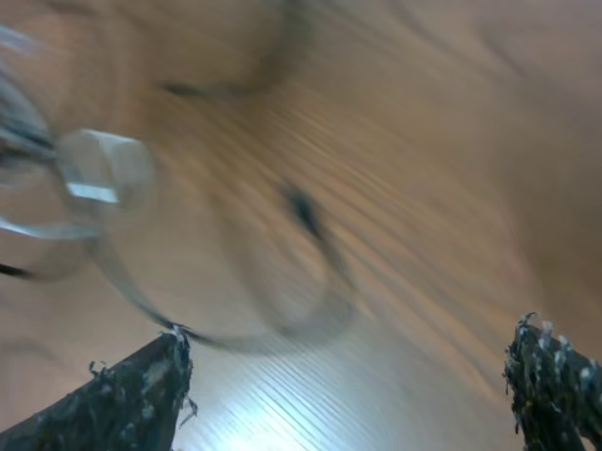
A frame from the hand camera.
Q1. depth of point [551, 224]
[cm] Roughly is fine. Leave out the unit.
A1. 26

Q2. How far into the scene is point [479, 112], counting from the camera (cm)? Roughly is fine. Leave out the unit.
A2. 30

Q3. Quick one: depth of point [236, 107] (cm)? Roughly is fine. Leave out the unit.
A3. 38

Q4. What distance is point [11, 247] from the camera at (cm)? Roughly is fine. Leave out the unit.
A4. 43

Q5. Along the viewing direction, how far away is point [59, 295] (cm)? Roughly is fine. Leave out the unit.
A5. 39

